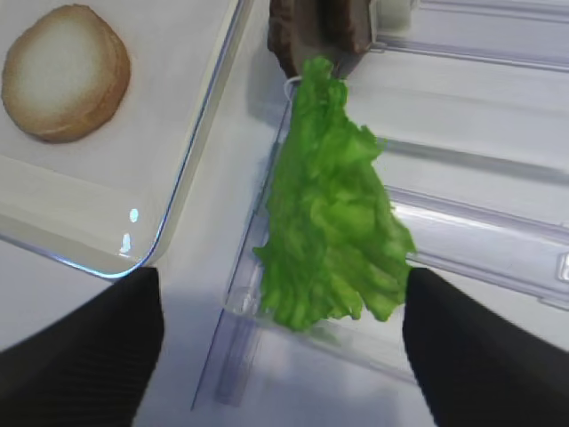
### Self-check: in my camera frame, up or down to aim at the frilled green lettuce located at (329, 204)?
up

### How much does the wrist need to advance for the fingertips to be even with the frilled green lettuce located at (329, 204) in cm? Just the number.
5.5

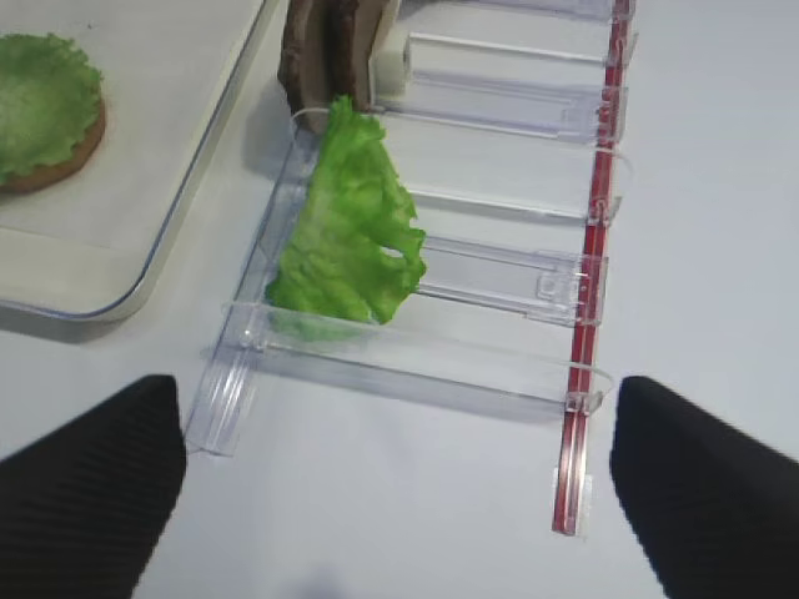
### How much does the wrist need to advance for the fingertips to be even with the bulkier folded green leaf located at (351, 230) in cm? Just the number.
15.8

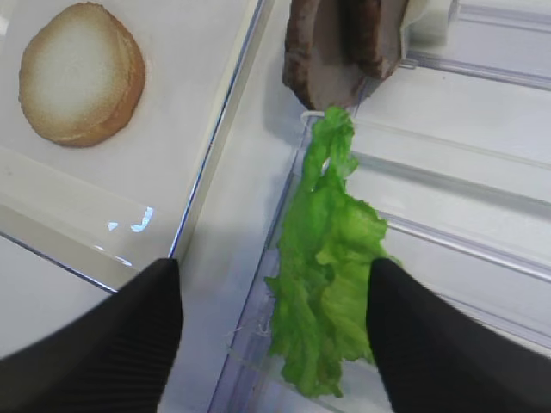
### How much does the wrist need to advance for the fingertips to be even with the lettuce located at (332, 259) in cm? Just the number.
2.5

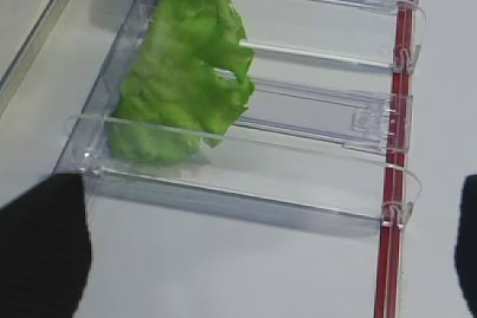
### How much does the wrist need to advance for the fingertips to be even with the cabbage located at (184, 59) in cm? Just the number.
17.6

